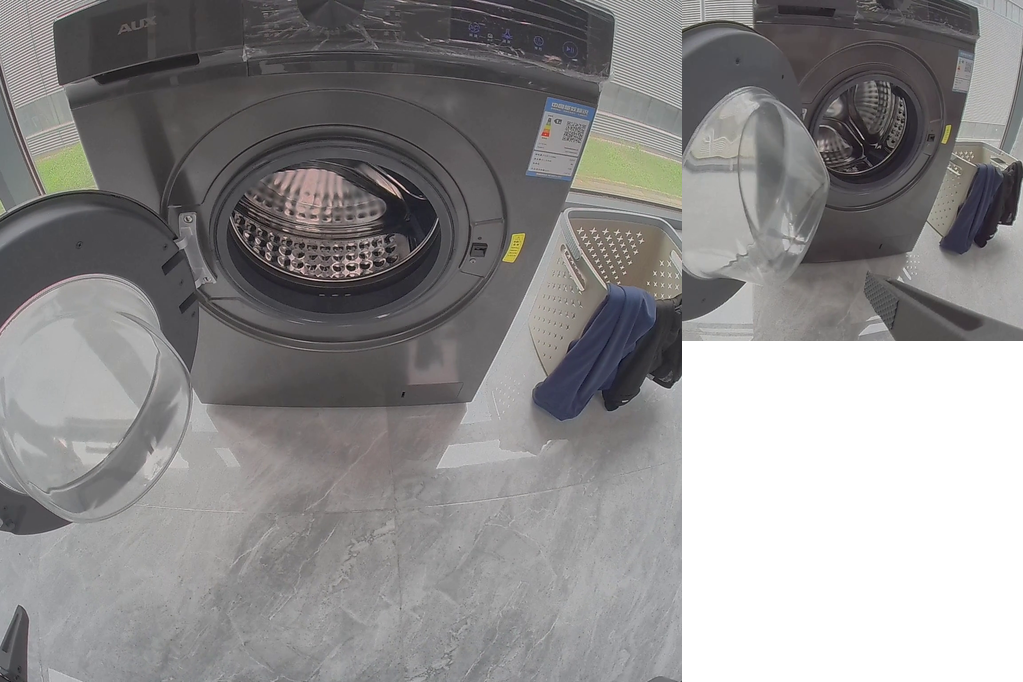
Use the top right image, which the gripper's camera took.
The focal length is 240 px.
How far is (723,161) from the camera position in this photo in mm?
240

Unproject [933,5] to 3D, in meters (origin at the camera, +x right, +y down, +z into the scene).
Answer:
(0.226, -0.378, 0.526)

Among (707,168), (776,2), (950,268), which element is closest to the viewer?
(707,168)

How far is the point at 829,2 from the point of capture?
432mm

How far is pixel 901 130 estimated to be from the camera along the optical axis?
2.371 ft

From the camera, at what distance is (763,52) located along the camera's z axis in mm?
283

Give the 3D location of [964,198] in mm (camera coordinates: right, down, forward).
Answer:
(440, 105, 958)

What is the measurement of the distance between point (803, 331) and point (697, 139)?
60.3cm

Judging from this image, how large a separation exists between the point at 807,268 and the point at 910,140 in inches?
20.34

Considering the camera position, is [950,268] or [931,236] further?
[931,236]

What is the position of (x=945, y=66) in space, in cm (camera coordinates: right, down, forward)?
(25.4, -25.5, 61.3)

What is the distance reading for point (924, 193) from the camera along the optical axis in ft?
2.624

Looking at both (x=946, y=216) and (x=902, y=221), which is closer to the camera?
(x=902, y=221)

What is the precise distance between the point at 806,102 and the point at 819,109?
0.105ft

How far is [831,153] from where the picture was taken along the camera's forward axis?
33.62 inches

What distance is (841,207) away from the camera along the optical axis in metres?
0.704

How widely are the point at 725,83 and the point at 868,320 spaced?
0.719 metres

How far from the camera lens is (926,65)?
23.32 inches

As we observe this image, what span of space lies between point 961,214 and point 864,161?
0.444 m

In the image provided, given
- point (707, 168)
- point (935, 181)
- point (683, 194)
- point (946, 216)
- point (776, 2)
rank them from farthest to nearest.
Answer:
point (946, 216), point (935, 181), point (776, 2), point (707, 168), point (683, 194)

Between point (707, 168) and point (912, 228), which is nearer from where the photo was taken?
point (707, 168)

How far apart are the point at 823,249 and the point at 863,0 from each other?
69.9 centimetres

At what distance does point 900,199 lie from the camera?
0.772 metres
